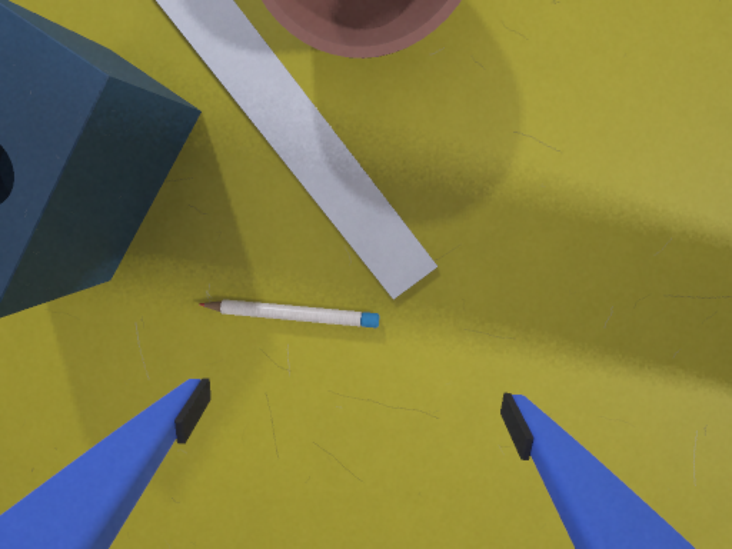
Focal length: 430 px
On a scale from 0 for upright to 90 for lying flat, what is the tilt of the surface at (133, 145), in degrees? 0°
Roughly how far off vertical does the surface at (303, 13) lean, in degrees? 26°
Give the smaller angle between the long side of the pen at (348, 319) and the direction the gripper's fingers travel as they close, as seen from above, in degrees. 1°
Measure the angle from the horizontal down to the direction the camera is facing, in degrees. 78°
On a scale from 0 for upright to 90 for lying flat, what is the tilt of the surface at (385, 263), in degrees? 90°
